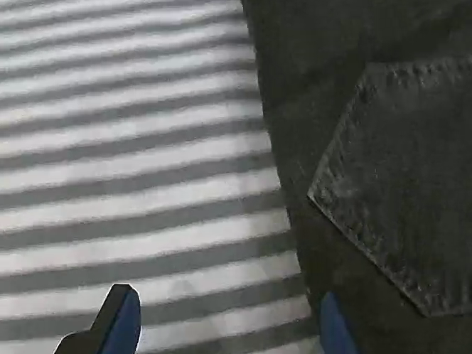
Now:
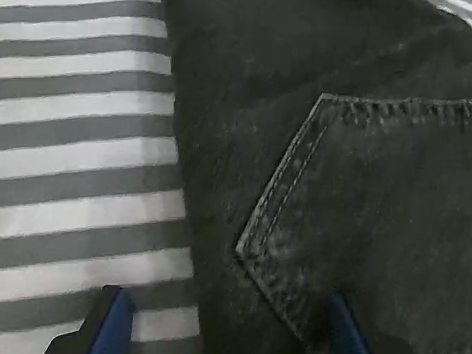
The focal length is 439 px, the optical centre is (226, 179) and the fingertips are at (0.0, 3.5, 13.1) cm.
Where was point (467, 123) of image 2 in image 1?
out of view
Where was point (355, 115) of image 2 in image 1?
[398, 79]
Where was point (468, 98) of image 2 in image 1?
out of view
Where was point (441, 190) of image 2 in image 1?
out of view
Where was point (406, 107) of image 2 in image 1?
[443, 66]
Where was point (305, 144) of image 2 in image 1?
[356, 109]
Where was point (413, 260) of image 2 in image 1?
[465, 192]
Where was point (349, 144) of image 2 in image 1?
[394, 104]
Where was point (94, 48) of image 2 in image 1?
[193, 75]
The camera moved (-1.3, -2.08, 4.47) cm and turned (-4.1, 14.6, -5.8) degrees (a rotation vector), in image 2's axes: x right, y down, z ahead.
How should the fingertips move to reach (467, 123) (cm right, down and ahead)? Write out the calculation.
Same point in image 1: out of view, so can't triangulate
Estimated depth: about 16.5 cm
Right of the camera: about 10.2 cm
Down from the camera: about -2.4 cm
From the fingertips = (right, down, depth) - fingertips = (10.2, -2.4, 16.5) - (0.0, 3.5, 13.1) = (10.2, -5.9, 3.4) cm
If I closed now, would that point be between the fingertips? no
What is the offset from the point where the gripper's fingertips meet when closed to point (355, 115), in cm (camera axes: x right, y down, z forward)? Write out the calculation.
Same point in image 1: (398, 79)
Lens distortion: too large to triangulate
Estimated depth: about 14.5 cm
Right of the camera: about 4.4 cm
Down from the camera: about -2.2 cm
From the fingertips = (right, down, depth) - fingertips = (4.4, -2.2, 14.5) - (0.0, 3.5, 13.1) = (4.4, -5.7, 1.4) cm
If I closed now, would that point be between the fingertips? no
